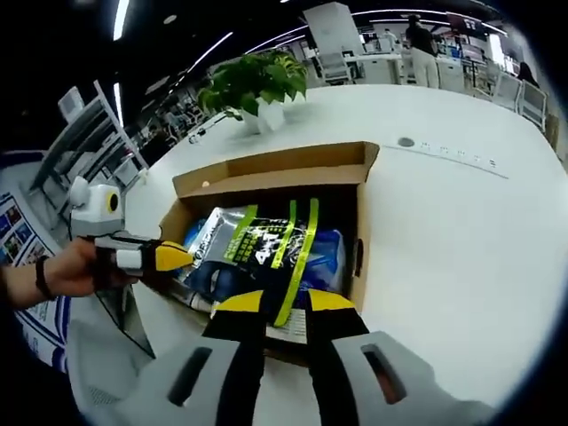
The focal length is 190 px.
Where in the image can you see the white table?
[444,222]

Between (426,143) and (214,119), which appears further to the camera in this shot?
(214,119)

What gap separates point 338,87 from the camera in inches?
30.27

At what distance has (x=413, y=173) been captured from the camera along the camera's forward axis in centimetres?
25.4

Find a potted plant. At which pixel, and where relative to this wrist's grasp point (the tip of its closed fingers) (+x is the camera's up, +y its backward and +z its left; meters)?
(257,84), offset (0.415, -0.321, 0.089)

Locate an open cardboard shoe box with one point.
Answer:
[275,173]

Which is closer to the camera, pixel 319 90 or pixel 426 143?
pixel 426 143

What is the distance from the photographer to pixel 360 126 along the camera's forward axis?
41.3cm

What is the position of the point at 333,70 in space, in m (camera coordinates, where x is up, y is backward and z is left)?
(2.267, -2.361, -0.788)

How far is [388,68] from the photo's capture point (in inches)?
71.28

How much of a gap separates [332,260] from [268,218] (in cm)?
8.0

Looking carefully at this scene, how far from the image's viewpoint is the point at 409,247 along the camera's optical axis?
0.605ft

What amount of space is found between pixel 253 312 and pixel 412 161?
34.0cm

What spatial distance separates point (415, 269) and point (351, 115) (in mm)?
465

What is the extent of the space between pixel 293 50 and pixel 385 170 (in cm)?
605.8

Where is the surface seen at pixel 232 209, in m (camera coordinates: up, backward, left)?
(0.000, -0.221, 0.063)

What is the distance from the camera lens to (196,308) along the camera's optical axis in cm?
19.5

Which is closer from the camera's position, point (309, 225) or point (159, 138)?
point (309, 225)

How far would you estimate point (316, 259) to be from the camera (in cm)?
15.2

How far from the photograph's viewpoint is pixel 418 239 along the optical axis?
0.18 meters
